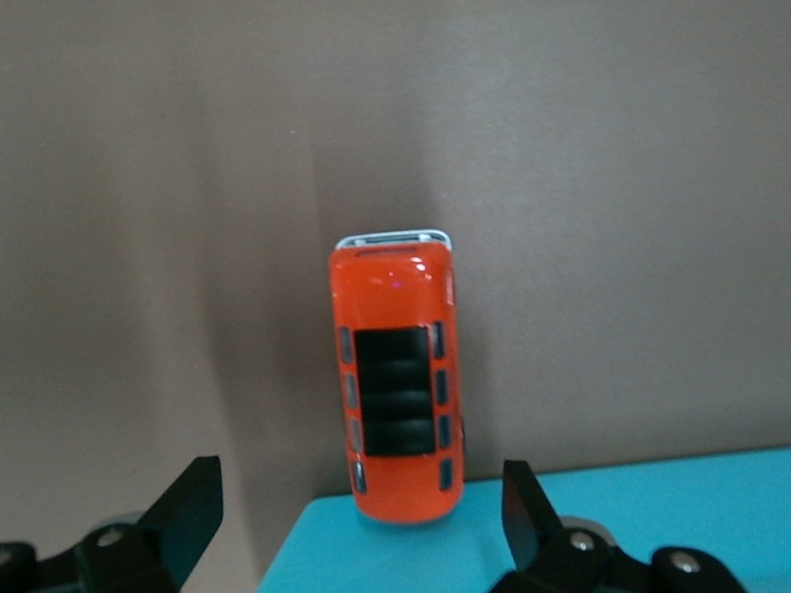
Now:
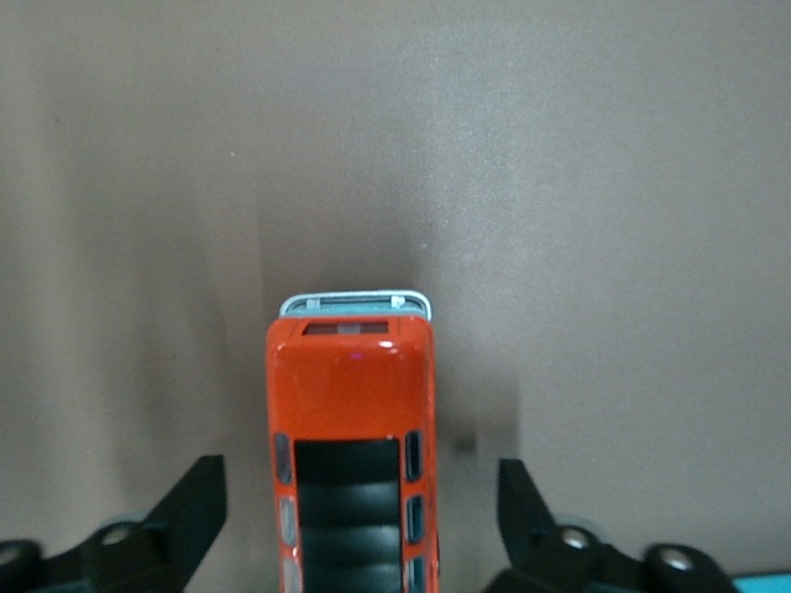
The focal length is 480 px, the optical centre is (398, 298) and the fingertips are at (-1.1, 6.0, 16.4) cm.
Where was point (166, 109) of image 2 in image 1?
[241, 99]
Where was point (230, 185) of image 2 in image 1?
[292, 156]
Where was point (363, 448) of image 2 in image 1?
[402, 333]
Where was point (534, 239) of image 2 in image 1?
[531, 185]
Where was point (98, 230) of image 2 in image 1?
[194, 197]
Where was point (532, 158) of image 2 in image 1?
[526, 120]
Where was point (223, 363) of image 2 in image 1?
[293, 293]
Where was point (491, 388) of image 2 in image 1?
[500, 306]
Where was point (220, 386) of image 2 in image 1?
[291, 310]
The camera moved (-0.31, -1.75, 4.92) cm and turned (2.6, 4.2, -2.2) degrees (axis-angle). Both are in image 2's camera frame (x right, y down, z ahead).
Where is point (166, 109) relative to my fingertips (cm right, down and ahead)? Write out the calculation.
Same point in image 1: (241, 99)
Lens distortion: small
With the camera's turn undone = (241, 99) rotated by (-2.6, -4.2, 2.2) degrees = (212, 113)
Parallax in x = 212 - 166 = 46 px
Pixels from centre = 212 - 398 = -186 px
Depth = (focal length * move right - pixels from centre * move ahead) / parallax = (480 * (-0.31) - (-186) * 4.92) / 46 = (-148.8 - (-915.12)) / 46 = 766.32 / 46 = 16.7 cm
Right of the camera ~ -8.2 cm
Down from the camera ~ -6.7 cm
Offset = (right, down, depth) - fingertips = (-8.2, -6.7, 16.7) - (-1.1, 6.0, 16.4) = (-7.1, -12.7, 0.3) cm
Between the fingers? no
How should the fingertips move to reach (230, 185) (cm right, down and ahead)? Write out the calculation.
Same point in image 1: (292, 156)
Lens distortion: small
With the camera's turn undone = (292, 156) rotated by (-2.6, -4.2, 2.2) degrees = (261, 172)
Parallax in x = 261 - 230 = 31 px
Pixels from centre = 261 - 398 = -137 px
Depth = (focal length * move right - pixels from centre * move ahead) / parallax = (480 * (-0.31) - (-137) * 4.92) / 31 = (-148.8 - (-674.04)) / 31 = 525.24 / 31 = 16.9 cm
Right of the camera = (x - centre x) * depth / focal length = (230 - 398) * 16.9 / 480 = -5.9 cm
Down from the camera = (y - centre y) * depth / focal length = (185 - 298) * 16.9 / 480 = -4.0 cm
Offset = (right, down, depth) - fingertips = (-5.9, -4.0, 16.9) - (-1.1, 6.0, 16.4) = (-4.8, -10.0, 0.5) cm
Between the fingers? no
